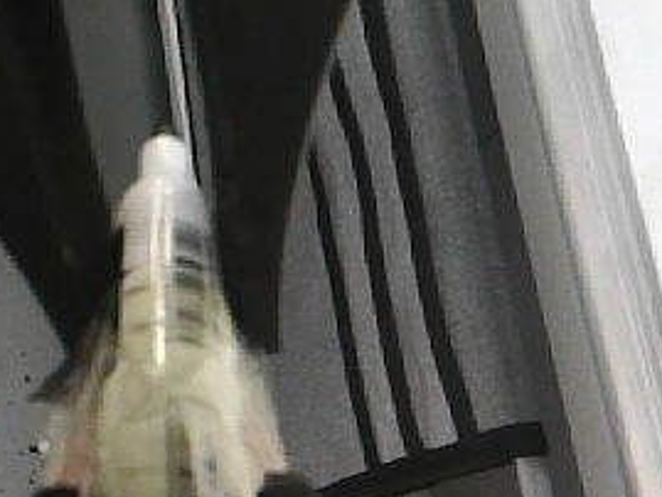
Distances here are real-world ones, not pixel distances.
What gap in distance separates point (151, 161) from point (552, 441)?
295 millimetres

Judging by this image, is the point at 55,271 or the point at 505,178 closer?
the point at 55,271

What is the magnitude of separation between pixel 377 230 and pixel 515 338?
0.309ft

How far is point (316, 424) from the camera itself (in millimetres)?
572

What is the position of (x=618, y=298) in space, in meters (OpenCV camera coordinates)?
(0.075, 0.013, 0.330)

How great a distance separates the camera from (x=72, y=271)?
0.134 metres

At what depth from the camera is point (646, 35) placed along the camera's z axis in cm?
33.6

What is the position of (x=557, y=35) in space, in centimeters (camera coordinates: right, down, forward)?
(6.2, -5.9, 34.8)

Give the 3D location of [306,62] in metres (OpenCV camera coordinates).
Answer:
(-0.002, -0.018, 0.120)

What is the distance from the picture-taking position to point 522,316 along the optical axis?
431mm

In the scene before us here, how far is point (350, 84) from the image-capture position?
0.525 meters

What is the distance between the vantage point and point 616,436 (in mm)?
330

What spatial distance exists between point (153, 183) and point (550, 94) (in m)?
0.213

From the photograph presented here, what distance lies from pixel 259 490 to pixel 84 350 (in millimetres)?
37

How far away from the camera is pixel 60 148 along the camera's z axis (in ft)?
0.413

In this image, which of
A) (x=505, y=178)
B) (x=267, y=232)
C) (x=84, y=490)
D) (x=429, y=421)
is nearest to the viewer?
(x=84, y=490)

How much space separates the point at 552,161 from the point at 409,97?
0.148 meters

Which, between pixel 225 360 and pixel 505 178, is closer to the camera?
pixel 225 360

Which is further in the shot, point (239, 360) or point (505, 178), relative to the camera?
point (505, 178)

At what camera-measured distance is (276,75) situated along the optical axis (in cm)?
12.0

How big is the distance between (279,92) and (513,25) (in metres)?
0.250

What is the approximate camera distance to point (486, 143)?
1.461 ft

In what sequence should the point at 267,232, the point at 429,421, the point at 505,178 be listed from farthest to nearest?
the point at 429,421
the point at 505,178
the point at 267,232
